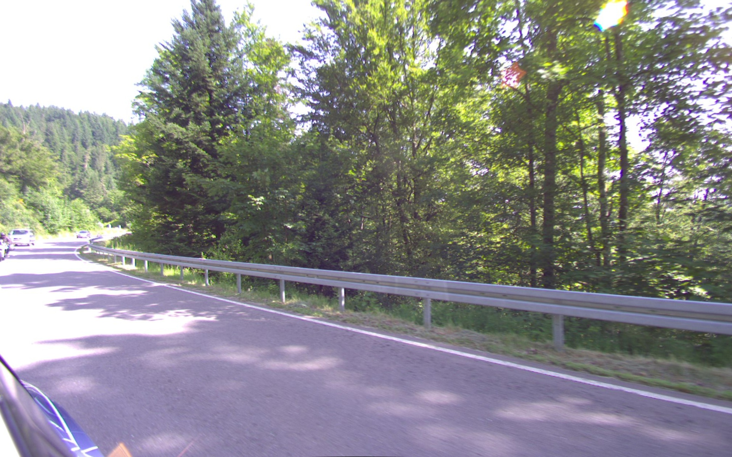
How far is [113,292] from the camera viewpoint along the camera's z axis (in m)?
10.3

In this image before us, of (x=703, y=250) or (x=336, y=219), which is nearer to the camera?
(x=703, y=250)

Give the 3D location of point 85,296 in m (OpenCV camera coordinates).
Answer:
(-6.81, 1.68, 9.42)

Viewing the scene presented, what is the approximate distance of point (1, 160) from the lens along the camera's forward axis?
74082 millimetres

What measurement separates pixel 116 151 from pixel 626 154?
35121mm

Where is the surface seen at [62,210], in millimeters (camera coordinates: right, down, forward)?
(-62592, -3549, 79933)

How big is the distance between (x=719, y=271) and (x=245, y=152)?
12.2 metres

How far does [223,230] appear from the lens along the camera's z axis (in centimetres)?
2410

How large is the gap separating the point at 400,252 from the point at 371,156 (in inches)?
207

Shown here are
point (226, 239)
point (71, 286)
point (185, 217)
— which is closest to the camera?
point (71, 286)

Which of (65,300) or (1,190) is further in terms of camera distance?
(1,190)

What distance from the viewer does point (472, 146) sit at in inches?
597

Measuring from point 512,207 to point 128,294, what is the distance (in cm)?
1009

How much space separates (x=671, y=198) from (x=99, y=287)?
14.0 metres

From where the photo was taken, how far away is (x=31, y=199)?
7519 centimetres

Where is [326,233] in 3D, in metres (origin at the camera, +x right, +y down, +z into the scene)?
(-1.27, 0.23, 14.32)

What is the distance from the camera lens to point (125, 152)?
105 ft

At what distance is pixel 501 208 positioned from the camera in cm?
1007

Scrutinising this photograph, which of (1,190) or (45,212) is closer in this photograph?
(1,190)

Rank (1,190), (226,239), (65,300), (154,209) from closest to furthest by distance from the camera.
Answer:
(65,300) → (226,239) → (154,209) → (1,190)

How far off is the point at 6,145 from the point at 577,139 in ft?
336

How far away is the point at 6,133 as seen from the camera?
75.4 m

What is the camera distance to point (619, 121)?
7.15m
